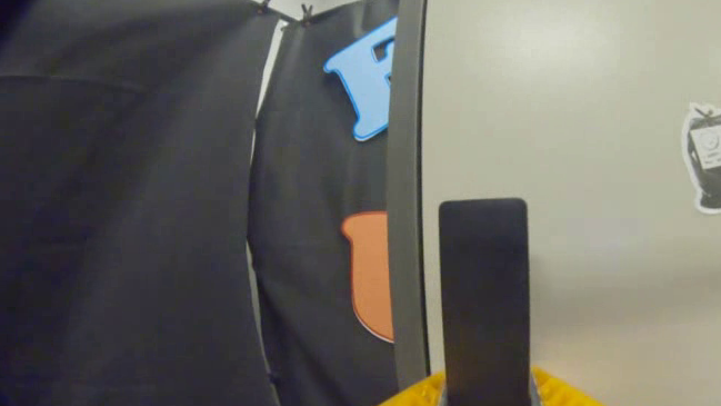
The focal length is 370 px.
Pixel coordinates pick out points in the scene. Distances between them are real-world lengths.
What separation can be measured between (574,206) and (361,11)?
1066mm

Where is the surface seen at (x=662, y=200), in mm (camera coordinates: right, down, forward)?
(116, -4, 103)

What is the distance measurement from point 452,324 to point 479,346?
1.3 cm

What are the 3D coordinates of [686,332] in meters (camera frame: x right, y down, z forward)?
(0.126, 0.059, 0.088)

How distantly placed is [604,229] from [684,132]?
62 millimetres

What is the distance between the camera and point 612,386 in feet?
0.337

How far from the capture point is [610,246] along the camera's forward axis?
0.114m

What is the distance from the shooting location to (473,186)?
0.151m

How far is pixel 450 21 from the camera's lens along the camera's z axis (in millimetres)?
171

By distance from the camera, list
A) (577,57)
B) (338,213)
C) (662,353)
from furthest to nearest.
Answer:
(338,213), (577,57), (662,353)

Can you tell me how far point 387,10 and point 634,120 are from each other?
3.240 feet

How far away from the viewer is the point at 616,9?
12.0cm

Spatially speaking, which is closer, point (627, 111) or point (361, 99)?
point (627, 111)

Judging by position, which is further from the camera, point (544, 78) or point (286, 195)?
point (286, 195)

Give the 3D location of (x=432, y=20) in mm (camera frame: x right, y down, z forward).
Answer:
(32, -119, 178)

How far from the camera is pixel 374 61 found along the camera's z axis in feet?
2.912

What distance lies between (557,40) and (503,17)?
3.4cm

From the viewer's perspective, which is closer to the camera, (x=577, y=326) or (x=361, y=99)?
(x=577, y=326)

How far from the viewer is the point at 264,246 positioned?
102.4cm

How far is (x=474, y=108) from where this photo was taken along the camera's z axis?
156 mm

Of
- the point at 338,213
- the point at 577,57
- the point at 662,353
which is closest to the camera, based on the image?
the point at 662,353

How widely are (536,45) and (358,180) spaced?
73.7cm

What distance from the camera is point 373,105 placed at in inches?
34.42
